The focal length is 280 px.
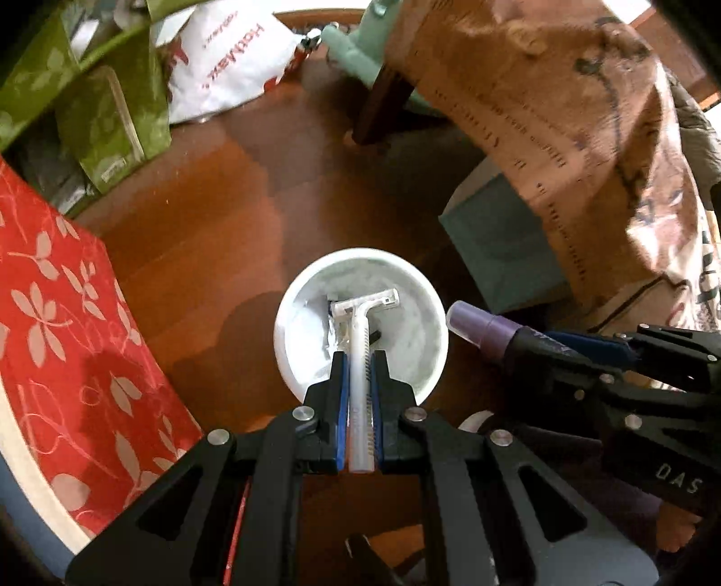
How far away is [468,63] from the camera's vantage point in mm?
207

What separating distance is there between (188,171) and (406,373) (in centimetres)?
50.9

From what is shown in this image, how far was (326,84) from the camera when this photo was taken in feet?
1.779

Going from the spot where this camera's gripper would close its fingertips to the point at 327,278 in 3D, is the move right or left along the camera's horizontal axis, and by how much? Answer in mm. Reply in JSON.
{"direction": "left", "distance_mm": 39}

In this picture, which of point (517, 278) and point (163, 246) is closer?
point (163, 246)

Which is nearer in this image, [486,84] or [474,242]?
[486,84]

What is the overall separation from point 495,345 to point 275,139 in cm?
53.8

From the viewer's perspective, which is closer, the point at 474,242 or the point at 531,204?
the point at 531,204

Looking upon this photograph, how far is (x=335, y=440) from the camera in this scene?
0.232 feet

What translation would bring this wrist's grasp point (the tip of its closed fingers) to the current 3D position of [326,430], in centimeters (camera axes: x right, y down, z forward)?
(-1.0, 0.6, -5.7)

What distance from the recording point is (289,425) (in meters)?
0.072

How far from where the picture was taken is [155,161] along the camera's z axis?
39.4 centimetres

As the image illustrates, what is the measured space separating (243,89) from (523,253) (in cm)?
64.1

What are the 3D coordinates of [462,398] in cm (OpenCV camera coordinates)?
(19.9, 21.0, 48.7)

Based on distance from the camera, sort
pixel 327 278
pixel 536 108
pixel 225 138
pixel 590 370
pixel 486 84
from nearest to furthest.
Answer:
1. pixel 590 370
2. pixel 536 108
3. pixel 486 84
4. pixel 327 278
5. pixel 225 138

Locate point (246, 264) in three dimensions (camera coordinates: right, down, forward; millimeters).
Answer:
(-186, -42, 420)

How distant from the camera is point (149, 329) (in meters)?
0.351

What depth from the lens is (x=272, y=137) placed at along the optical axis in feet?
1.556

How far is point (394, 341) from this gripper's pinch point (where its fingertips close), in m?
0.263

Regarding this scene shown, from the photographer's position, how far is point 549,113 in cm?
16.6

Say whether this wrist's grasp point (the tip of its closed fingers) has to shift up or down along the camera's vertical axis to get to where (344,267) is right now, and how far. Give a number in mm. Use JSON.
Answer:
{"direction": "up", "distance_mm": 61}

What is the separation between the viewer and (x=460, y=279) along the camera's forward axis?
1.740 ft

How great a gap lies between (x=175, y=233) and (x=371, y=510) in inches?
24.11

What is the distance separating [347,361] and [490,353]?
0.236 ft

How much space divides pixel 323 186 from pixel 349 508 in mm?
599

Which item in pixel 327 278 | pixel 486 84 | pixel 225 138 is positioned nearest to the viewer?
pixel 486 84

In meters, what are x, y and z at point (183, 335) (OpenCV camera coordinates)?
(-0.282, 0.070, 0.369)
